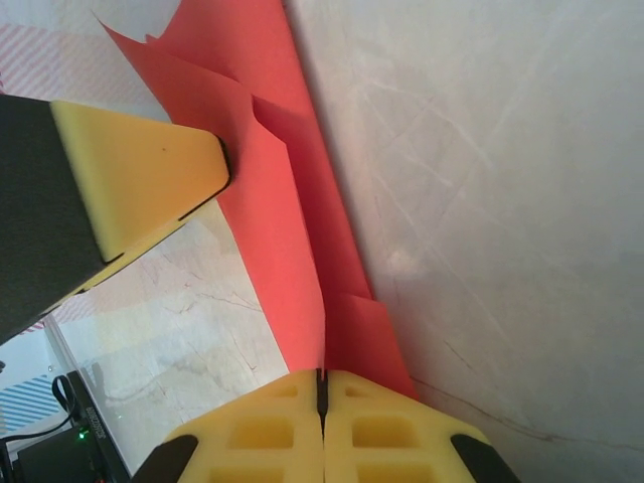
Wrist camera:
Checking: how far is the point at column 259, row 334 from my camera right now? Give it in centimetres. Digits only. 12.8
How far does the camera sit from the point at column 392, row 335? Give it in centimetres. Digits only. 8.5
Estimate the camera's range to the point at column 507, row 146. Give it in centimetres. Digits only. 6.1
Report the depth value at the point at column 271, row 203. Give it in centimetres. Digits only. 10.1
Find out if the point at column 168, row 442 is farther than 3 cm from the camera yes
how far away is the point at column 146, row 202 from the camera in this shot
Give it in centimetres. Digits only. 8.8
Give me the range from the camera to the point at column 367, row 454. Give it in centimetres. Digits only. 5.8
